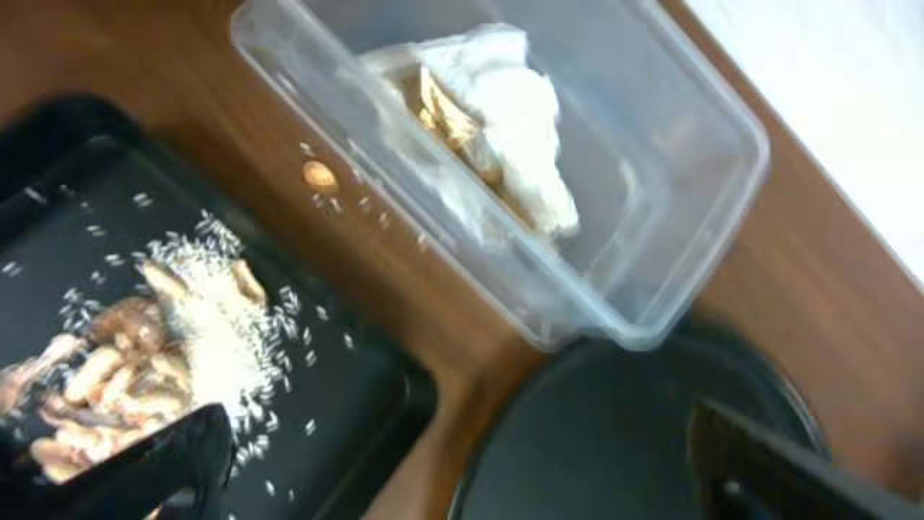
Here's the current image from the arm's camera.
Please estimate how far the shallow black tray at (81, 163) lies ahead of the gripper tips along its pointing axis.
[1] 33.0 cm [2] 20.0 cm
[2]
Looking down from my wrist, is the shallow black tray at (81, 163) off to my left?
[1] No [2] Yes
[2]
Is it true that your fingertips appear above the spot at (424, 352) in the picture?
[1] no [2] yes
[1]
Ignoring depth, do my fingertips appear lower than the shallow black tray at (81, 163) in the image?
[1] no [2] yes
[2]
